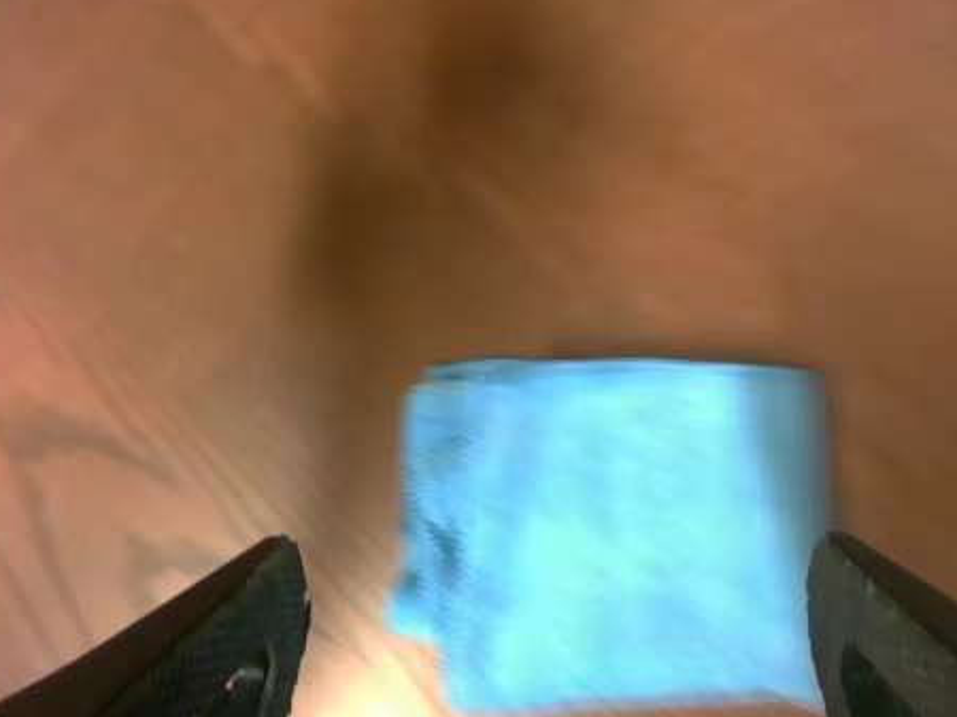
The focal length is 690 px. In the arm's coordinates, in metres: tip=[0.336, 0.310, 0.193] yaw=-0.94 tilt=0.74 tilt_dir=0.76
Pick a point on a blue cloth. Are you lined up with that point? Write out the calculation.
Blue cloth: at (617, 477)
Spot straight below the gripper: (598, 564)
Gap right in the image ≈ 0.007 m
Gap up in the image ≈ 0.030 m
Image right, in the arm's axes = (cos(yaw), sin(yaw)) = (cos(-0.94), sin(-0.94)) = (0.590, -0.808)
Image up, in the arm's axes = (-sin(yaw), cos(yaw)) = (0.808, 0.590)
Move = gap right × image right + gap up × image up = 0.007 × (0.590, -0.808) + 0.030 × (0.808, 0.590) = (0.028, 0.012) m
New position = tip + move = (0.336, 0.310) + (0.028, 0.012) = (0.364, 0.322) m
Length of the move = √(0.028² + 0.012²) = 0.030 m
Lined up (within 0.02 m)? 0.030 ≥ 0.02, so no
